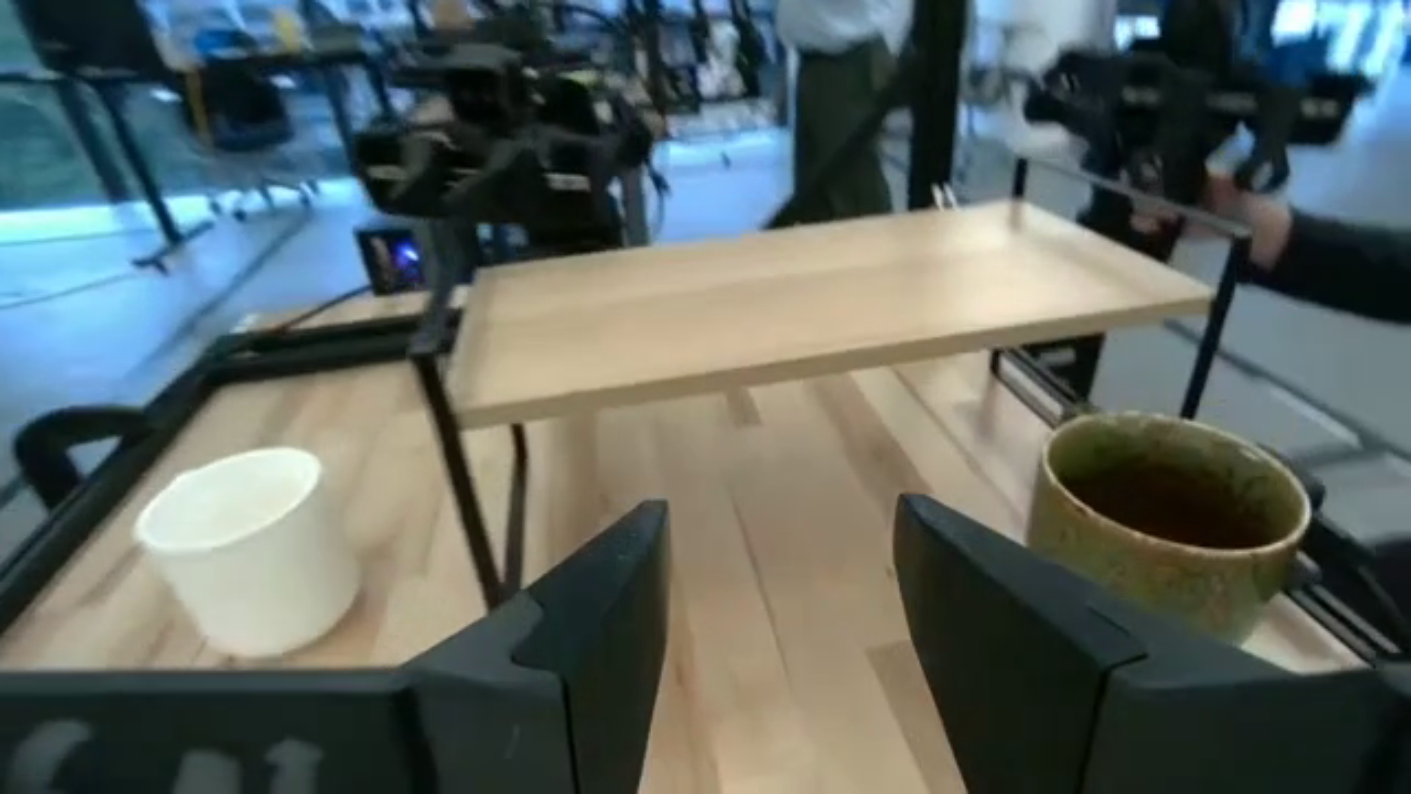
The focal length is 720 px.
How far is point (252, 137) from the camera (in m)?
3.884
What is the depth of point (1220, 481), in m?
0.328
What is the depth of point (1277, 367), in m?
2.200
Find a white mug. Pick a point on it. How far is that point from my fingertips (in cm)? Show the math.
Where the fingertips would meet: at (779, 528), depth ≈ 11.0 cm
White mug: at (243, 539), depth ≈ 35.2 cm
Forward = object depth − fingertip depth = 35.2 − 11.0 = 24.2 cm
Right of the fingertips ≈ -24.3 cm
Down from the fingertips ≈ 4.8 cm
Total distance = √(forward² + right² + down²) = √(24.2² + (-24.3)² + 4.8²) = 34.6 cm
